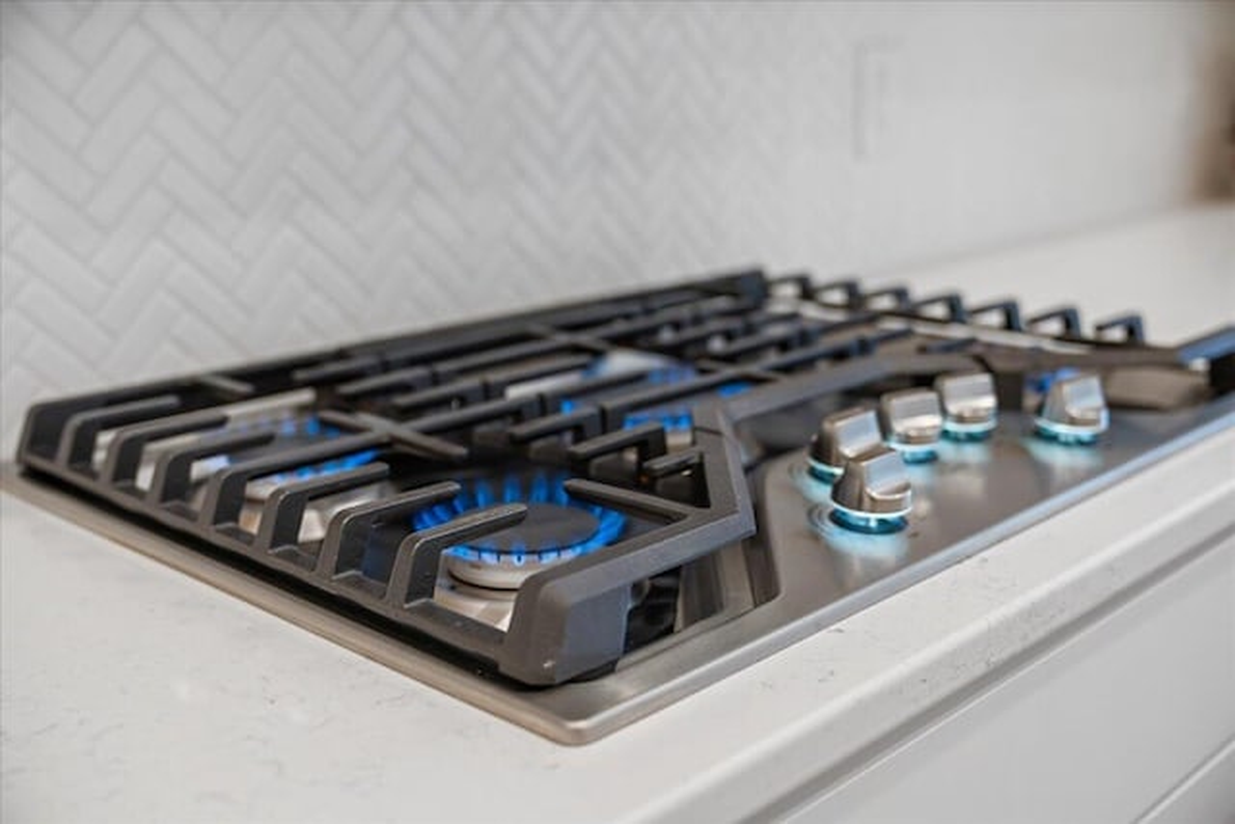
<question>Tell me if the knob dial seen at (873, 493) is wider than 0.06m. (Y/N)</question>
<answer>N.</answer>
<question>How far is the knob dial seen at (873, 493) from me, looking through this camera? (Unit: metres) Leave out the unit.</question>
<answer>1.21</answer>
